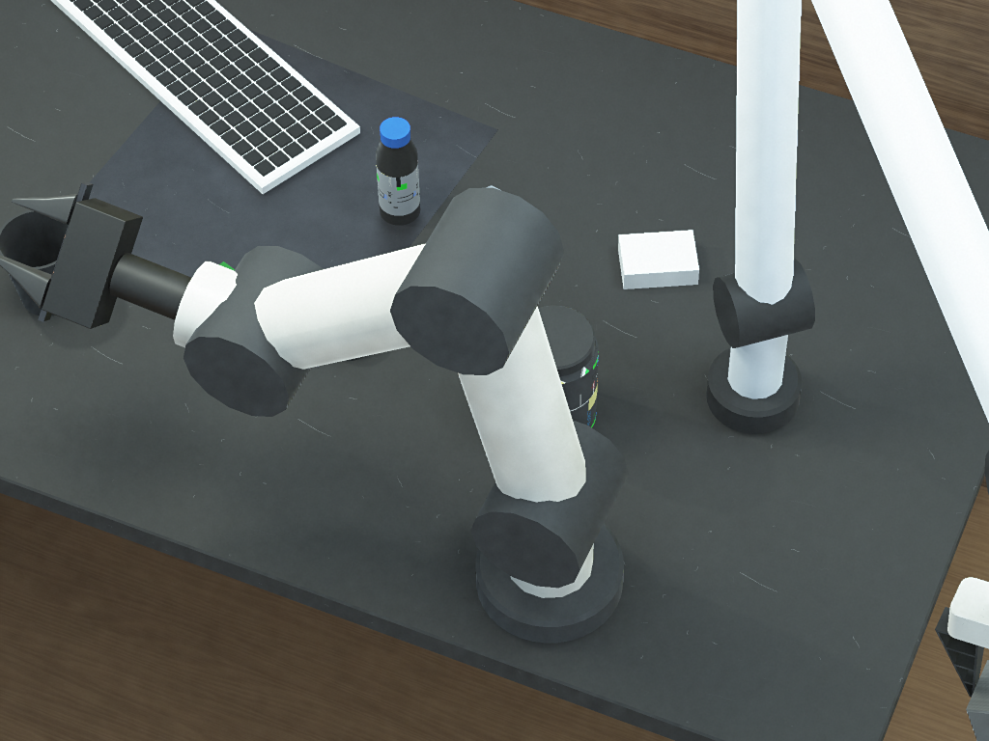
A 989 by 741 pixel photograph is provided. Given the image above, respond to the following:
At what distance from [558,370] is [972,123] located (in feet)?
2.17

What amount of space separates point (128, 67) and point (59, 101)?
3.27 inches

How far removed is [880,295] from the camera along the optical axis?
2.55 m

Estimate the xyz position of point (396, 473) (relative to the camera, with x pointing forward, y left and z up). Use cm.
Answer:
(242.2, 9.3, -9.8)

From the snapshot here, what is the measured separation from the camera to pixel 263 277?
7.270 feet

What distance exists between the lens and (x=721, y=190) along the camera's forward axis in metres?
2.64

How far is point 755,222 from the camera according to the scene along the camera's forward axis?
7.400 ft

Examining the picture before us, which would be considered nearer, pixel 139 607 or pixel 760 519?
pixel 760 519

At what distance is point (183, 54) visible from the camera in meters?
2.74

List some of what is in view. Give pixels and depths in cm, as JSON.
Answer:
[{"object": "keyboard", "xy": [219, 82], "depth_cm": 271.4}]

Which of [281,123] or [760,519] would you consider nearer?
[760,519]

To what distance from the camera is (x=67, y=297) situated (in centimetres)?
225.1

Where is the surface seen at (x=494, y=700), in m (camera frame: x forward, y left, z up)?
(3.029, 0.001, -0.392)

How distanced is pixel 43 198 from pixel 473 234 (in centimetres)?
46.2

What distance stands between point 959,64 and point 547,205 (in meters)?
0.47

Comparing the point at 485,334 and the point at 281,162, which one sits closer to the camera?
the point at 485,334

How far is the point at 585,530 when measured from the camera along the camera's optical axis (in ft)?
7.20

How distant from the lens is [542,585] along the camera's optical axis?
2243mm
